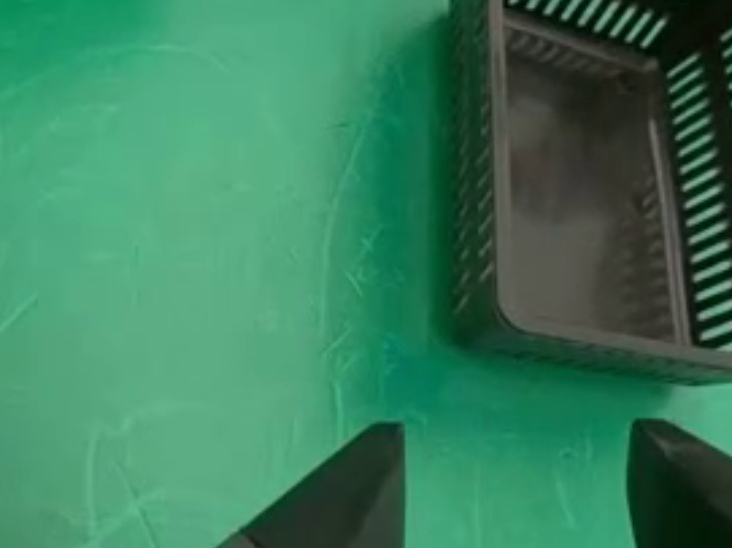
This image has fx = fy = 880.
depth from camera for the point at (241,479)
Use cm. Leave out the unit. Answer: 21.1
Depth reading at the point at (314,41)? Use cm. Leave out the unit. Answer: 27.2
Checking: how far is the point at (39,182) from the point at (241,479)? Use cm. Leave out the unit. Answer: 8.8
